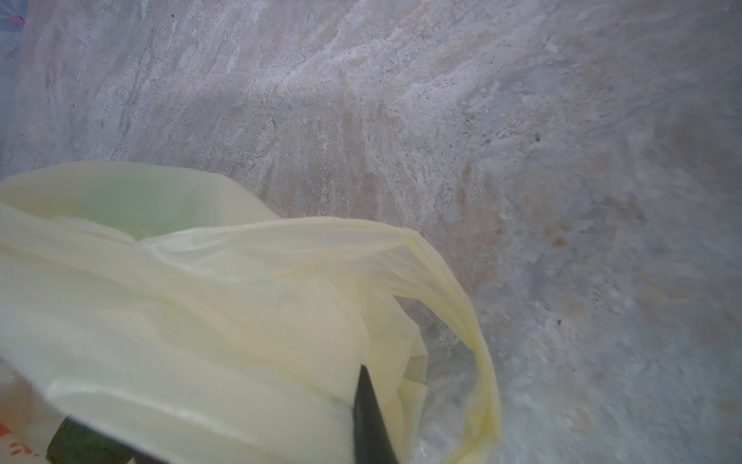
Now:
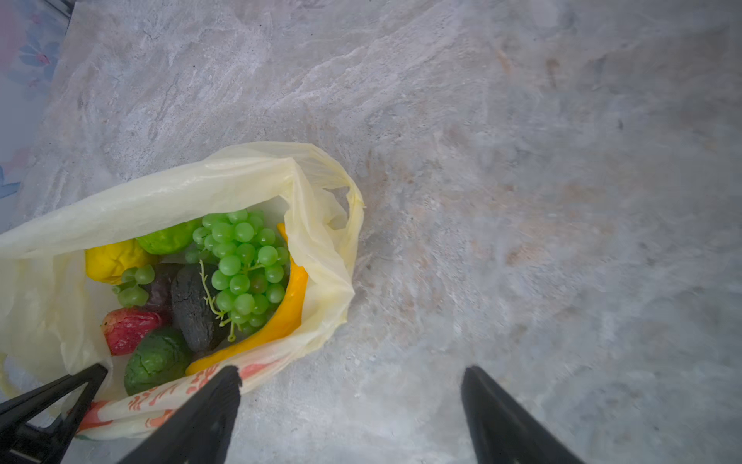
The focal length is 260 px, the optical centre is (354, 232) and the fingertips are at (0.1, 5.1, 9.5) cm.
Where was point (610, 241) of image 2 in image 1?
out of view
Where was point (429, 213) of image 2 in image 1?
[605, 318]
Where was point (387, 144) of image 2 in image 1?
[506, 157]
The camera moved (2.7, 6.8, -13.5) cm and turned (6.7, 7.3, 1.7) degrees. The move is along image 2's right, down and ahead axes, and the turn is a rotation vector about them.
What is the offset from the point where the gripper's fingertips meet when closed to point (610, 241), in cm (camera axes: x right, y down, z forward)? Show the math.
In image 1: out of view, so can't triangulate
Depth by eye ≈ 22.8 cm
Right of the camera = (x - centre x) × depth / focal length = (610 - 354) × 22.8 / 260 = 22.4 cm
Down from the camera = (y - centre y) × depth / focal length = (241 - 232) × 22.8 / 260 = 0.8 cm
From the fingertips = (right, down, depth) - fingertips = (22.4, 0.8, 22.8) - (0.1, 5.1, 9.5) = (22.3, -4.3, 13.3) cm
Is that point where the fingertips would close? no
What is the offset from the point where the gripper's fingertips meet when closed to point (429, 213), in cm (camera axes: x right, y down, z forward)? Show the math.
In image 1: (605, 318)
Lens distortion: small
With the camera's turn undone = (605, 318) rotated by (-6.7, -7.3, -1.7) degrees = (559, 335)
Disparity in x = 559 - 429 = 130 px
Pixels from centre = 559 - 354 = 205 px
Depth = (focal length × move right - pixels from centre × move ahead) / disparity = (260 × 2.7 - 205 × (-13.5)) / 130 = (702 - (-2767.5)) / 130 = 3469.5 / 130 = 26.7 cm
Right of the camera ≈ 7.7 cm
Down from the camera ≈ -1.8 cm
From the fingertips = (right, down, depth) - fingertips = (7.7, -1.8, 26.7) - (0.1, 5.1, 9.5) = (7.6, -6.9, 17.2) cm
Is that point where the fingertips would close? no
